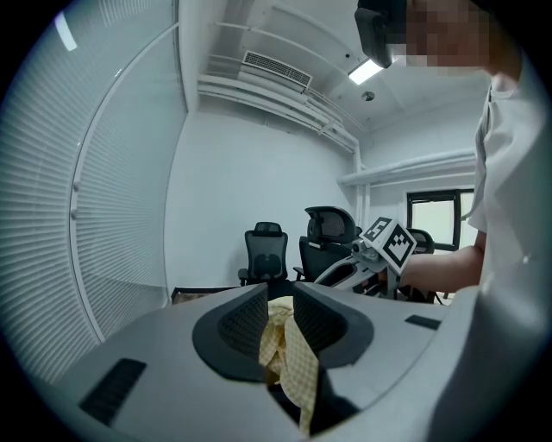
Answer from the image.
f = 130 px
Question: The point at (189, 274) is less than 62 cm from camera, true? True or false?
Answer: False

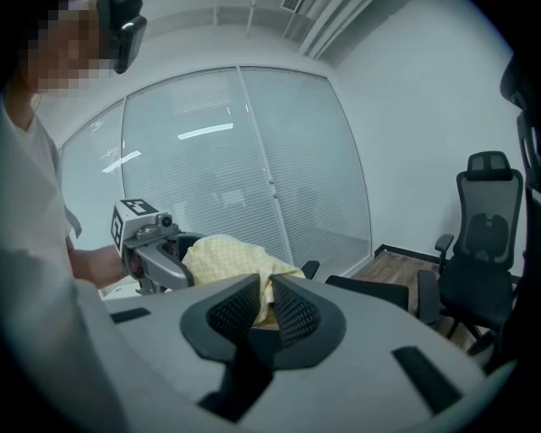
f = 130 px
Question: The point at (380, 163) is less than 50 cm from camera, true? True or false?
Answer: False

